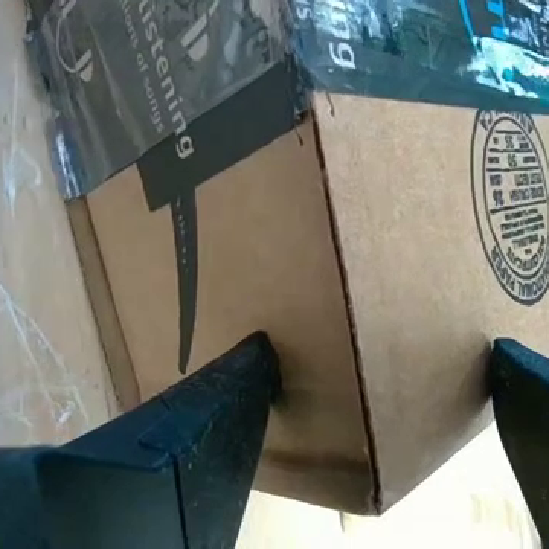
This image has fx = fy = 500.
how do i move the hand so it points straight at the box at (383, 203), left/right and up/down

Right: 0.0 inches / up: 1.5 inches

How far back from the lens is the box at (383, 203)?

3.6 inches

